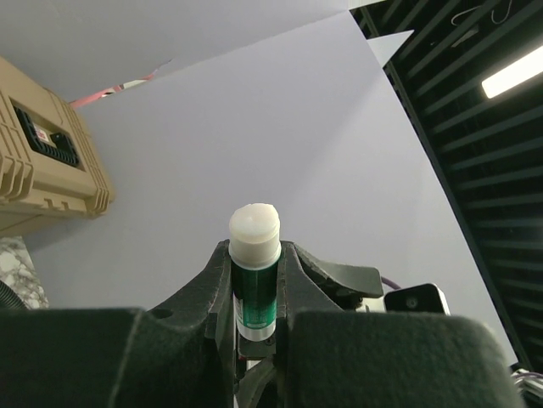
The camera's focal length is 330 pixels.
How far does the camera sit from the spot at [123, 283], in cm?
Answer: Approx. 75.1 centimetres.
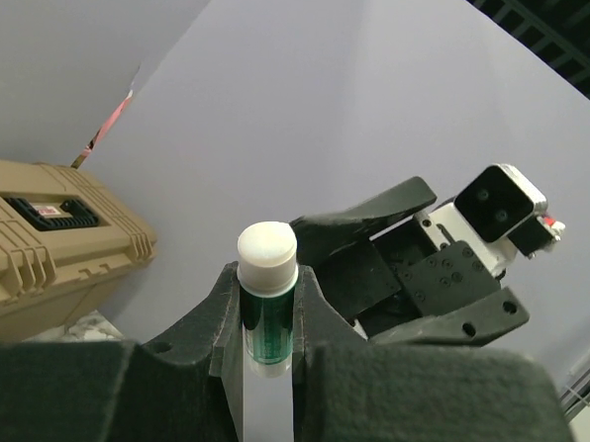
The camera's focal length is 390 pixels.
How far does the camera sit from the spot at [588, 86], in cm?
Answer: Approx. 235.2 centimetres.
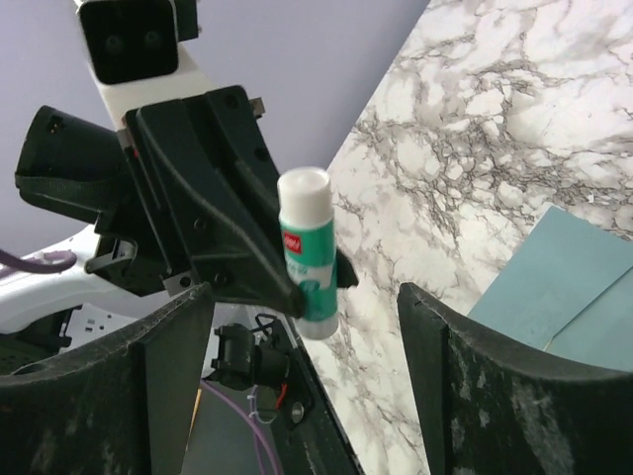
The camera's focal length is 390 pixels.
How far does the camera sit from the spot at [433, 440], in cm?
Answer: Approx. 10.3 centimetres.
